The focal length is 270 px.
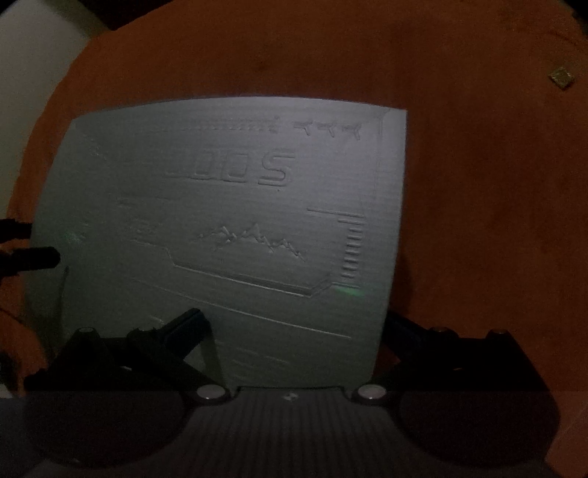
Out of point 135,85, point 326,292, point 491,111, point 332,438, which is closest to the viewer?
point 332,438

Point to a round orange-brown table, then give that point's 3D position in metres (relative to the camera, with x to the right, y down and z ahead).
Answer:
(478, 184), at (0.186, -0.072, 0.233)

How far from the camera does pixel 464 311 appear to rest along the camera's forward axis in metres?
0.222

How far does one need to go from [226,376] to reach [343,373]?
0.063 m

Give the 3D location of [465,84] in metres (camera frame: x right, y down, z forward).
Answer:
(0.210, -0.213, 0.248)

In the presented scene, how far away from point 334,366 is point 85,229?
7.22 inches

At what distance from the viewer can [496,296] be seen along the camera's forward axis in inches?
8.45

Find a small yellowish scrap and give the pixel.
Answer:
[562, 78]

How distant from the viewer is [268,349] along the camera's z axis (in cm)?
12.8

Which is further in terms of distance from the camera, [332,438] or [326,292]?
[326,292]

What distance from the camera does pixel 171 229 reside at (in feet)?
0.441

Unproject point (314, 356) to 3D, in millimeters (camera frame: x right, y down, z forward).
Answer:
(7, 49, 123)

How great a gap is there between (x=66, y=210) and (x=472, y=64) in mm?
476

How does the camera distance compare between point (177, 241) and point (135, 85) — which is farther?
point (135, 85)

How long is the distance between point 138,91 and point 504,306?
0.666 meters

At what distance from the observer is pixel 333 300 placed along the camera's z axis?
120 mm

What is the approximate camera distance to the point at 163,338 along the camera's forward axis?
0.093 meters

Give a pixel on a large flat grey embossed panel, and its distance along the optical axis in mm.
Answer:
[228, 206], 127 mm

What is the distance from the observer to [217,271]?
0.131 metres

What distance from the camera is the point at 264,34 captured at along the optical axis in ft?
1.129
